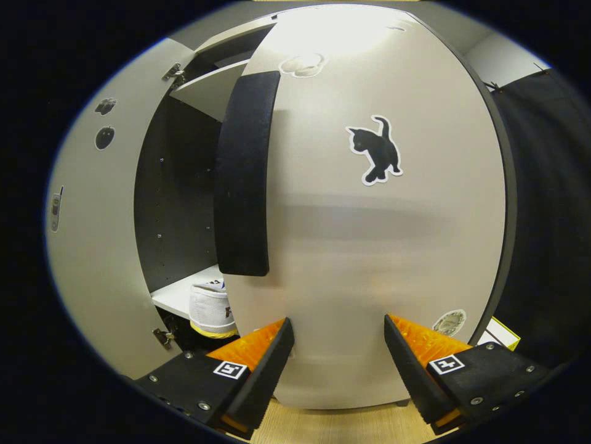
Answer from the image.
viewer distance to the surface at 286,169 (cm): 14
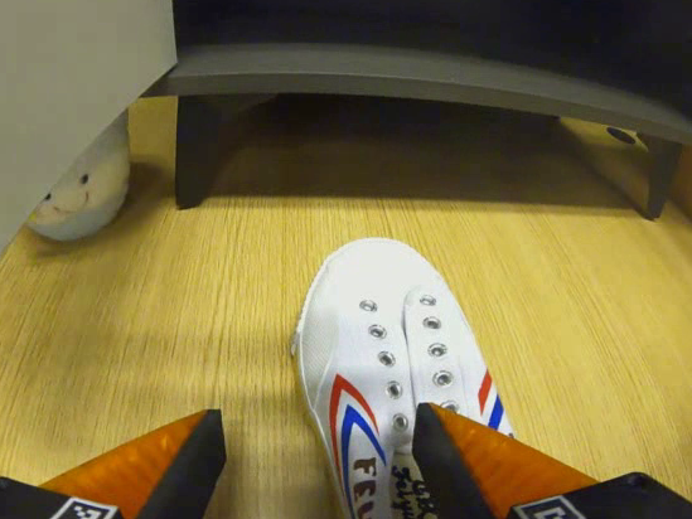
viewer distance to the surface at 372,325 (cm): 20
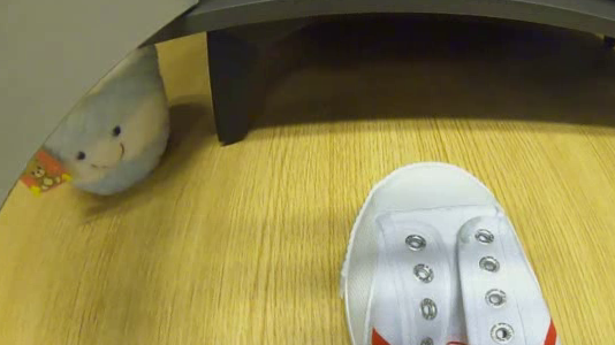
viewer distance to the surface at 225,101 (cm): 27
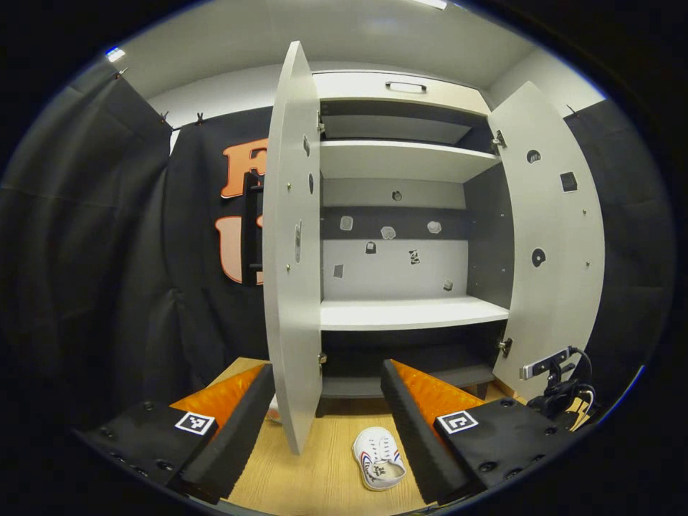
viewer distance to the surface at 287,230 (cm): 24
